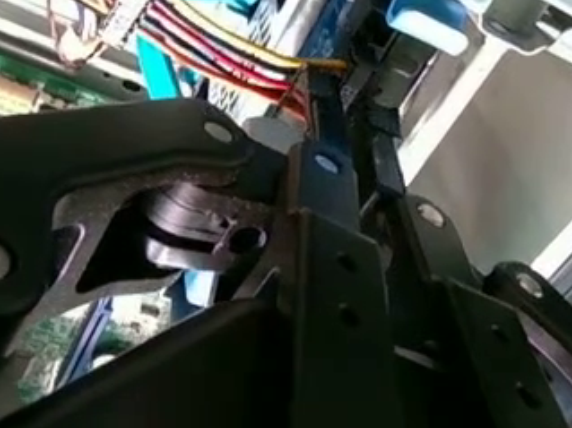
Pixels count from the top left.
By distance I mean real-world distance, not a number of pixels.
<question>Next, the distance between the spot at pixel (259, 99) and the spot at pixel (22, 217).</question>
<answer>Approximately 9.0 cm.</answer>
<question>What's the camera's distance to the spot at pixel (34, 203)?</question>
<answer>The camera is 8.0 cm from the spot at pixel (34, 203).</answer>
<question>Find the distance between the spot at pixel (350, 400) and the camera.</question>
<answer>Somewhere near 7.3 cm.</answer>
